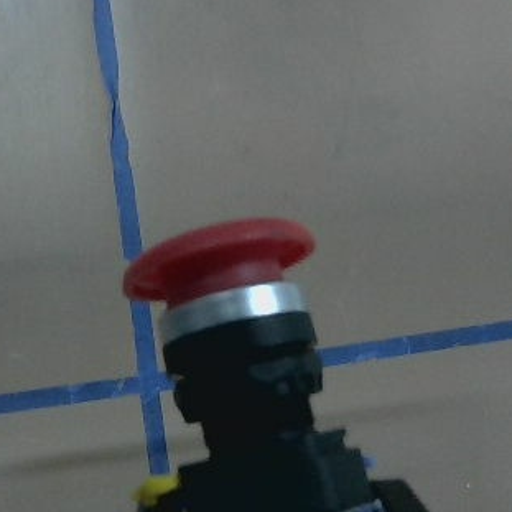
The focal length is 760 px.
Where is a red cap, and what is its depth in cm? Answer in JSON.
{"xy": [216, 257], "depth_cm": 15.2}
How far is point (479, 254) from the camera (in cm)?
40.5
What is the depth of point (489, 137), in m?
0.409
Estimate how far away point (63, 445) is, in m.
0.384
